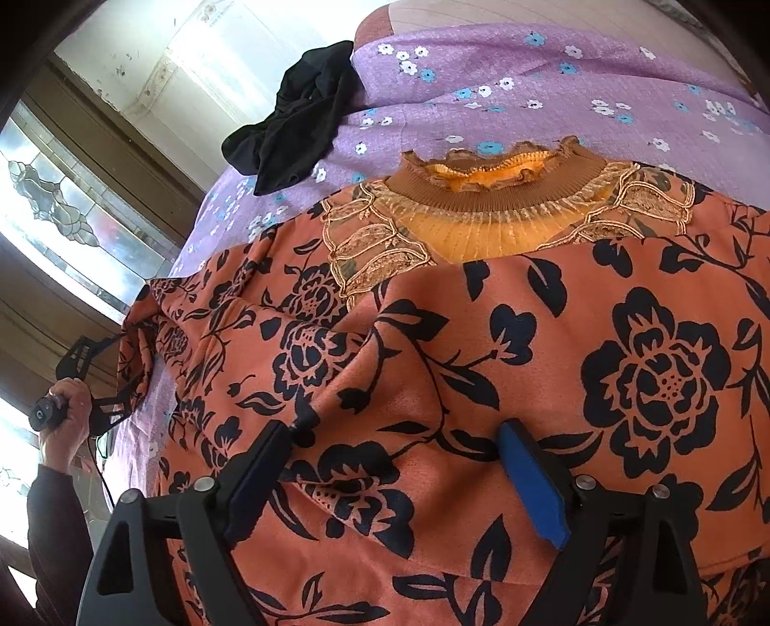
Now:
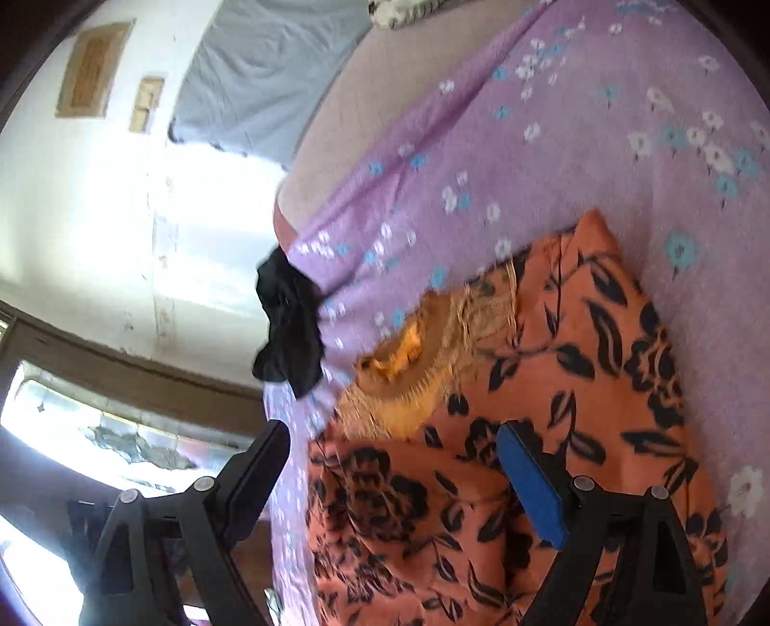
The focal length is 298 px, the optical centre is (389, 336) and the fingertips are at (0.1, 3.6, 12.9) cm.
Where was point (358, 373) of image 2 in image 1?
[402, 168]
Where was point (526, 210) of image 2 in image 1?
[697, 168]
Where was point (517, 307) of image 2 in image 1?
[690, 220]
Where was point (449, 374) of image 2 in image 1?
[586, 222]
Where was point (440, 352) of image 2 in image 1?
[575, 194]
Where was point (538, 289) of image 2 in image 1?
[724, 222]
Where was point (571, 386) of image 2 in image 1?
[758, 320]
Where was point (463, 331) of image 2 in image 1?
[617, 195]
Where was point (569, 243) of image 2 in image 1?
[759, 215]
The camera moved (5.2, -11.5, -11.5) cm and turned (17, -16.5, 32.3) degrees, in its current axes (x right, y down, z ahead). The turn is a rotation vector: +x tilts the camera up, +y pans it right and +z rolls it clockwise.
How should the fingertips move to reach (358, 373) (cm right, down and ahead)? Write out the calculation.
Match in image 1: (402, 168)
Lens distortion: too large to triangulate
Depth by eye ≈ 35.0 cm
Right of the camera = (x - centre x) * depth / focal length = (358 - 389) * 35.0 / 298 = -3.6 cm
Down from the camera = (y - centre y) * depth / focal length = (373 - 336) * 35.0 / 298 = 4.3 cm
From the fingertips = (right, down, depth) - fingertips = (-3.6, 4.3, 35.0) - (0.1, 3.6, 12.9) = (-3.7, 0.7, 22.1) cm
Is that point where the fingertips would close? no
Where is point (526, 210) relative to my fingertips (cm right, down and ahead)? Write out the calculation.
Match in image 1: (697, 168)
Lens distortion: too large to triangulate
Depth by eye ≈ 20.7 cm
Right of the camera ≈ 11.1 cm
Down from the camera ≈ -10.2 cm
From the fingertips = (right, down, depth) - fingertips = (11.1, -10.2, 20.7) - (0.1, 3.6, 12.9) = (11.0, -13.8, 7.8) cm
Is that point where the fingertips would close? no
